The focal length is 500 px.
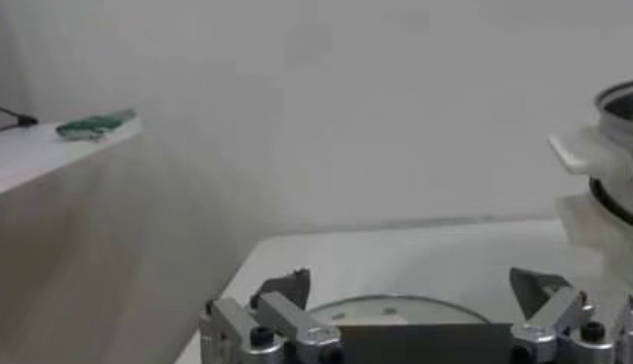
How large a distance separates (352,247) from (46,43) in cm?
53.5

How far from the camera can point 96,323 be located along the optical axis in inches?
36.30

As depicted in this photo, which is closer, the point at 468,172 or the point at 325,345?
the point at 325,345

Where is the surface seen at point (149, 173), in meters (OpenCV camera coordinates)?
(-0.251, -0.014, 0.804)

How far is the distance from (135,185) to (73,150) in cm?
28.5

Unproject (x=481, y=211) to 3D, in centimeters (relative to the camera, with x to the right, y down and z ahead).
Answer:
(24.1, 4.3, 70.2)

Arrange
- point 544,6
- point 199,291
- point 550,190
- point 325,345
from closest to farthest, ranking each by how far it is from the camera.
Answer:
1. point 325,345
2. point 544,6
3. point 550,190
4. point 199,291

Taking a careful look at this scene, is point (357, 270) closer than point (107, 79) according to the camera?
Yes

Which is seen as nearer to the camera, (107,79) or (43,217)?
(107,79)

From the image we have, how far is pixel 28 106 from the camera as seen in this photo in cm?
81.3

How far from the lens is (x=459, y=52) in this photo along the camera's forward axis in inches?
25.11

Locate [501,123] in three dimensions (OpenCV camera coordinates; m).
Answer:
(0.255, -0.080, 0.655)

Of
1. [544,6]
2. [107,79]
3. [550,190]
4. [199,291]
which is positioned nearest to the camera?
[544,6]

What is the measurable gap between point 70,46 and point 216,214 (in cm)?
32.0

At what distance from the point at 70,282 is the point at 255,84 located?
1.585 ft

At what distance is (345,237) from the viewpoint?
72.1 centimetres

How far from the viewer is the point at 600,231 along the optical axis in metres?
0.346

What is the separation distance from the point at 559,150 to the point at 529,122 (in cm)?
31.8

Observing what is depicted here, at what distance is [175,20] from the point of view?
2.349 ft

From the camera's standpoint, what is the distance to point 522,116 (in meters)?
0.645

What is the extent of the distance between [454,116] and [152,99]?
43.8cm

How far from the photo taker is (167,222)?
82.4cm

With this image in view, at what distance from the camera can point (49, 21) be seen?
760 mm
